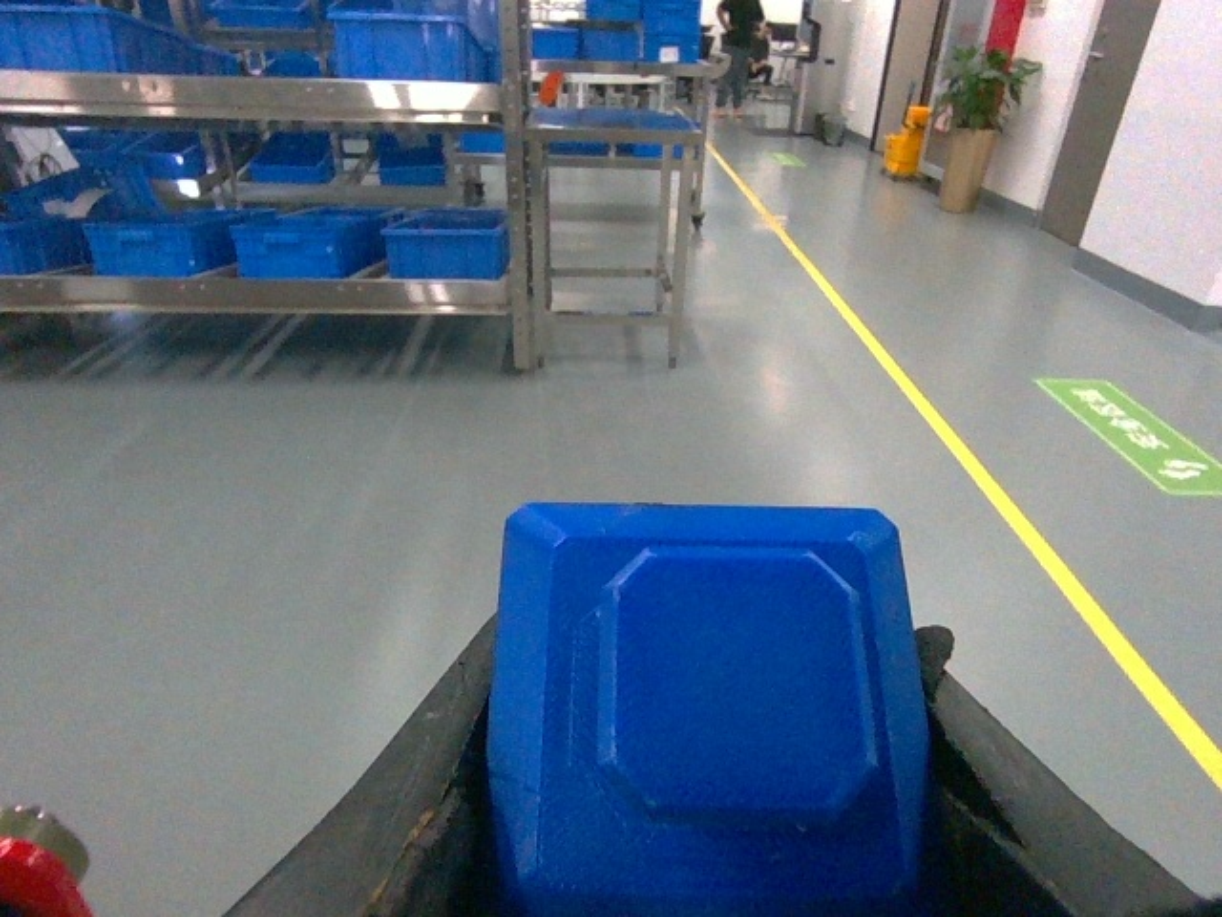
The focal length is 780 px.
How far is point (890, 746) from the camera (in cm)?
7.0
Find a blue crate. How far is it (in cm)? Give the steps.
Position in the image: (455, 243)
Edges: (386, 243), (506, 243)
Apparent span = 506 - 386 = 120 px
Physical span ≈ 35.1 cm
Depth = focal length · physical span / apparent span = 780 · 35.1 / 120 = 228.2 cm
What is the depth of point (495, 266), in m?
2.325
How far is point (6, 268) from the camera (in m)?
2.232
